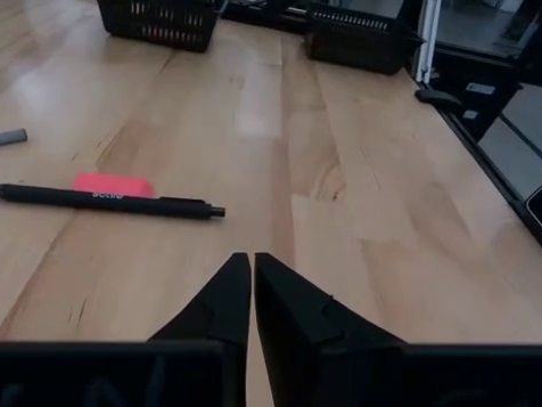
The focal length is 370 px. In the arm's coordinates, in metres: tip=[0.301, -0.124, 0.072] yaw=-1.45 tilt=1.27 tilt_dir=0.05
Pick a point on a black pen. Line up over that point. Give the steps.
Black pen: pixel (104, 200)
Spot straight below the gripper: (206, 398)
Offset right in the picture ≈ -0.070 m
Offset up in the picture ≈ 0.108 m
Picture right, in the arm's axes = (cos(yaw), sin(yaw)) = (cos(-1.45), sin(-1.45)) = (0.121, -0.993)
Picture up, in the arm's axes = (-sin(yaw), cos(yaw)) = (0.993, 0.121)
Move = offset right · picture right + offset up · picture up = -0.070 · (0.121, -0.993) + 0.108 · (0.993, 0.121) = (0.099, 0.083) m
New position = tip + move = (0.301, -0.124) + (0.099, 0.083) = (0.400, -0.041) m
Length of the move = √(0.099² + 0.083²) = 0.129 m
Lined up before moving (within 0.02 m)? 0.129 ≥ 0.02, so no
